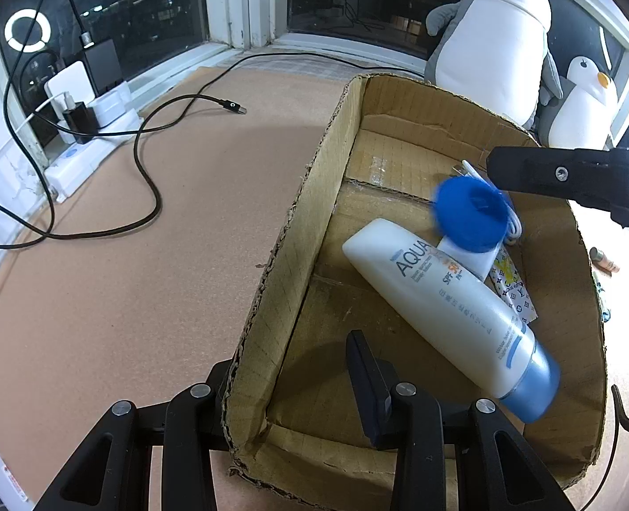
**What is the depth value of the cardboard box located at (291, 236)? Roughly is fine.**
4 inches

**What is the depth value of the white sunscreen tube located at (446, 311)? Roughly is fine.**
4 inches

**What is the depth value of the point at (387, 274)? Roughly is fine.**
5 inches

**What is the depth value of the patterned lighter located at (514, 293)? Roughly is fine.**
6 inches

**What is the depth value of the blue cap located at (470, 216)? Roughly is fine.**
5 inches

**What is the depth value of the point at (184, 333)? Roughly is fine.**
5 inches

